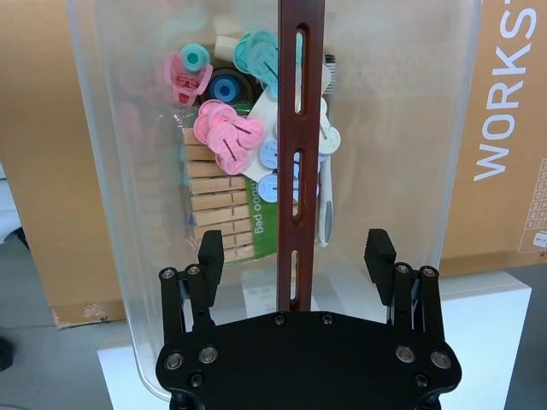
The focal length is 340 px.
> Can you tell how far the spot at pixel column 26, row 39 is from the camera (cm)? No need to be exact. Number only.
27
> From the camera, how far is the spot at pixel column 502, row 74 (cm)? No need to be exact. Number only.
34
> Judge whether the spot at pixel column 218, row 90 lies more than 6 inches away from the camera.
Yes.
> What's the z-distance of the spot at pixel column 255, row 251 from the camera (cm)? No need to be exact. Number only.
33
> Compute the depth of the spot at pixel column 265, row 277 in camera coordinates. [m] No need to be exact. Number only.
0.33
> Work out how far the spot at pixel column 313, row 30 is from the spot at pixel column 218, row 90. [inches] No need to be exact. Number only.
6
